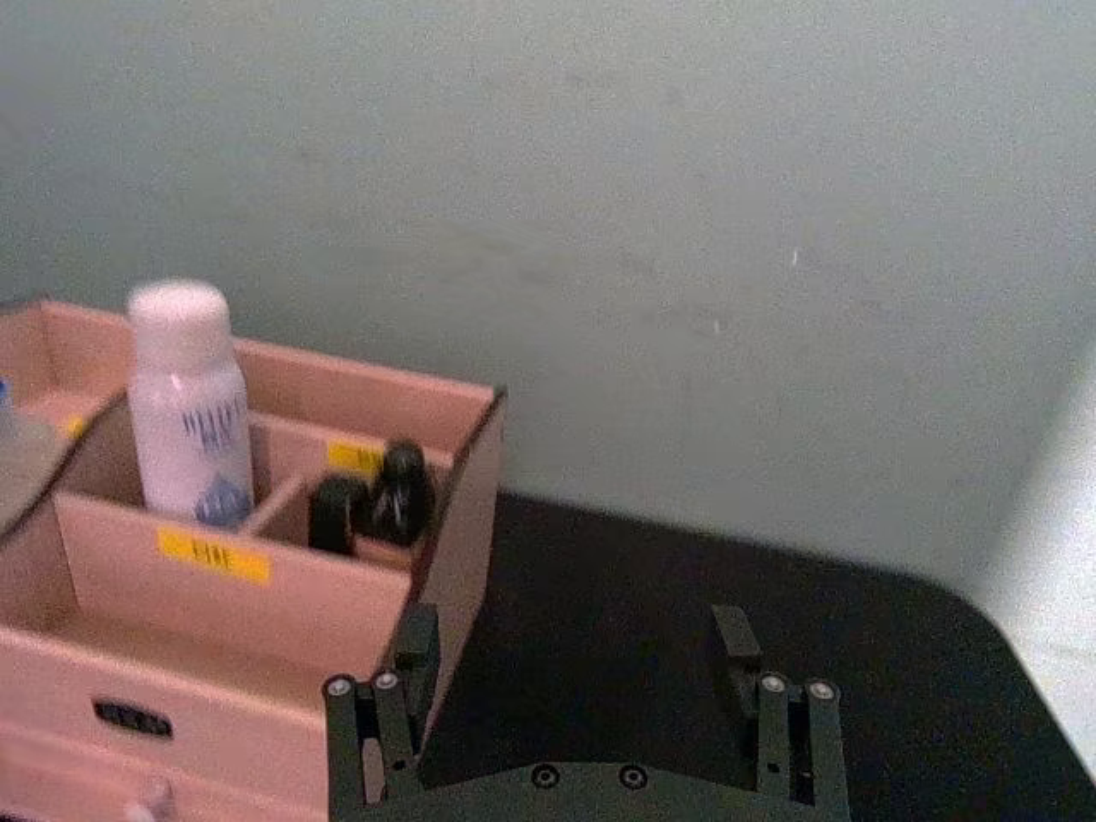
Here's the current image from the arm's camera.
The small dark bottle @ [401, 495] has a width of 2.5 centimetres.
